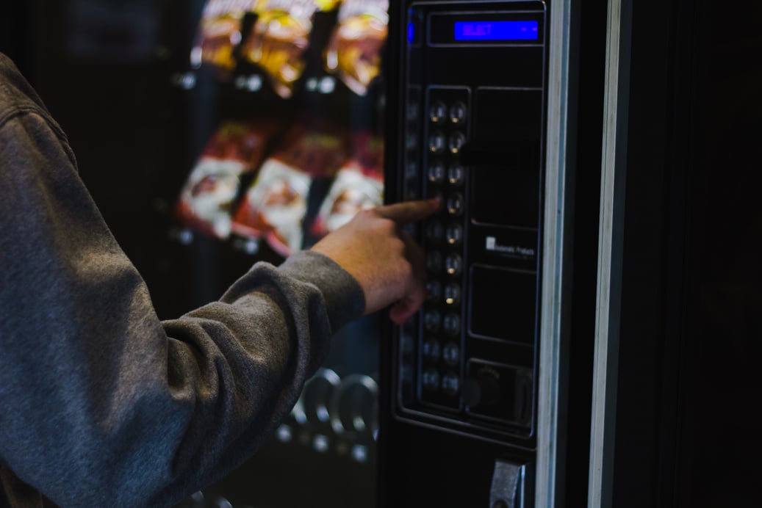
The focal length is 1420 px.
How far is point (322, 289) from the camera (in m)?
1.02
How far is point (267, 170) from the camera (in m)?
1.73
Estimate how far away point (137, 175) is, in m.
1.79
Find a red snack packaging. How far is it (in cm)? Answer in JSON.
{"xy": [289, 185], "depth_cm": 169.7}
